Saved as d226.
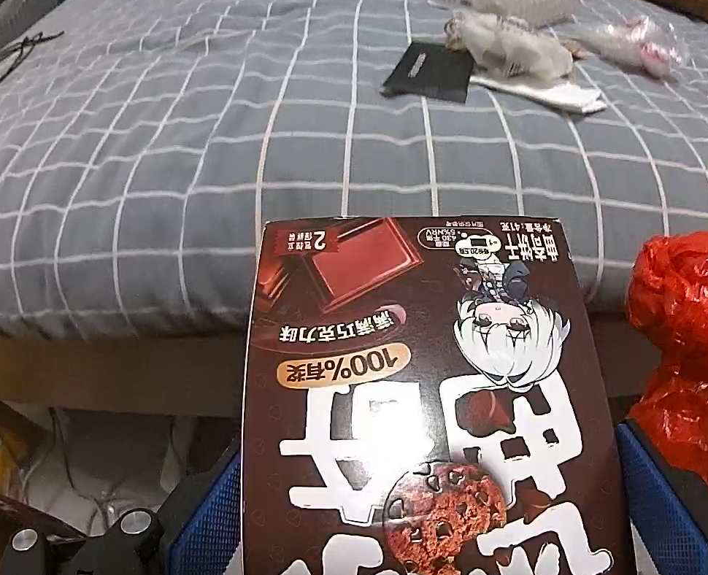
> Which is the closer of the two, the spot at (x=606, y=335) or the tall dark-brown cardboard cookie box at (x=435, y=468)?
The tall dark-brown cardboard cookie box at (x=435, y=468)
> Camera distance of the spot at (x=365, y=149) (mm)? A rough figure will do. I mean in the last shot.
Roughly 253 mm
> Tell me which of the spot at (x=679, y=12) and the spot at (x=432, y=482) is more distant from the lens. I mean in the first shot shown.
The spot at (x=679, y=12)
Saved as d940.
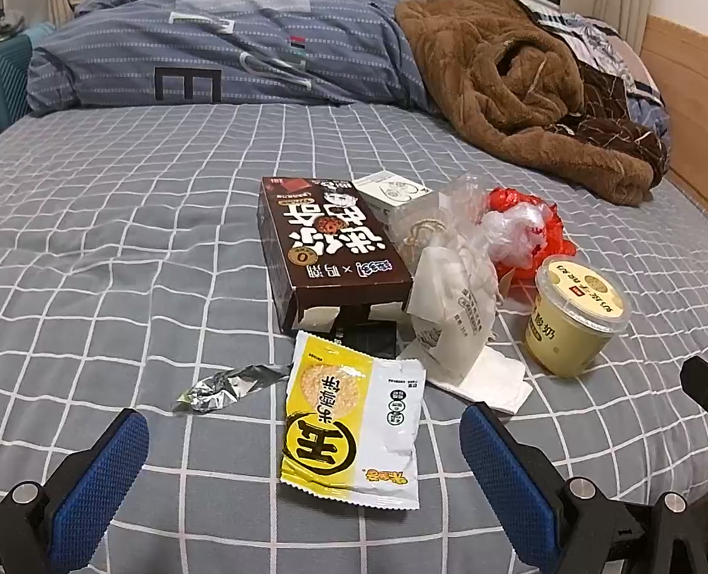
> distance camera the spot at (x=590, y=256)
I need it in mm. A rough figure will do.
Roughly 445 mm
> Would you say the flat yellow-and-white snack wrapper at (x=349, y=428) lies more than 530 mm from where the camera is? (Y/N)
N
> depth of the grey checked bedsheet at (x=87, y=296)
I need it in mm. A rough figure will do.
Roughly 263 mm
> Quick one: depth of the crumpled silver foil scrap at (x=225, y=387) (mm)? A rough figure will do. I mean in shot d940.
Roughly 224 mm
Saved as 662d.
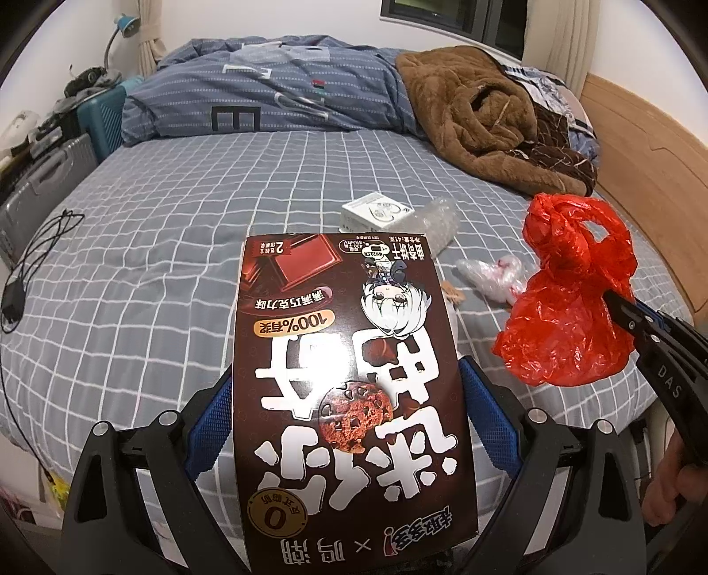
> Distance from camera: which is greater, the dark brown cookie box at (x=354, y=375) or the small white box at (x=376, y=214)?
The small white box
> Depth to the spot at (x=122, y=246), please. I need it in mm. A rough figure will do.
Roughly 300 mm
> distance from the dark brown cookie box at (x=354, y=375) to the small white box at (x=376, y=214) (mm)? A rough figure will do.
Roughly 267 mm
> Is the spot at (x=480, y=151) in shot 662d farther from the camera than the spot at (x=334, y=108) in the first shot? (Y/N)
Y
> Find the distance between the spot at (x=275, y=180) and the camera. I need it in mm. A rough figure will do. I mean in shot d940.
Roughly 341 mm
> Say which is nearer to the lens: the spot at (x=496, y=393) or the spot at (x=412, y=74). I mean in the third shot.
The spot at (x=496, y=393)
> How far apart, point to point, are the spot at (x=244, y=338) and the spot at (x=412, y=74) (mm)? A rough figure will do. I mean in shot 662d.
Roughly 886 mm
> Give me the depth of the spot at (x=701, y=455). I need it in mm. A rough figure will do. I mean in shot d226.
Roughly 138 mm
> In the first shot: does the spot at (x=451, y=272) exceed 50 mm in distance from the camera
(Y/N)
Y
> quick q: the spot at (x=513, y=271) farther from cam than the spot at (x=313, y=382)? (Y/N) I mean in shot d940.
Y
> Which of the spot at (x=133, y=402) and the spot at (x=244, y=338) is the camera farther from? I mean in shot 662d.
The spot at (x=133, y=402)
